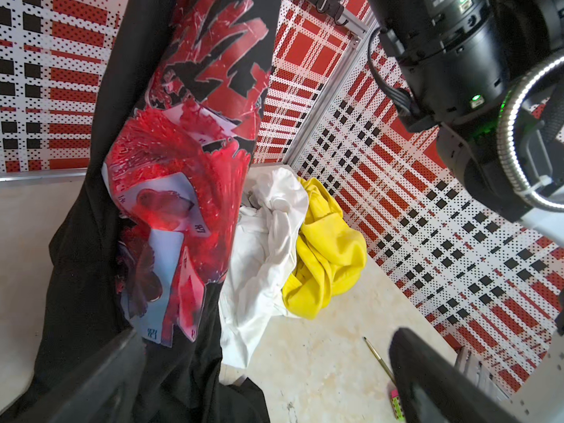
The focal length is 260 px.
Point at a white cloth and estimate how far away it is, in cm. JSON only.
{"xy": [262, 259], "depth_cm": 52.1}
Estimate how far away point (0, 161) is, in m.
0.46
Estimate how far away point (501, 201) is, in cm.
19.6
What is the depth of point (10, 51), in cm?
37.4
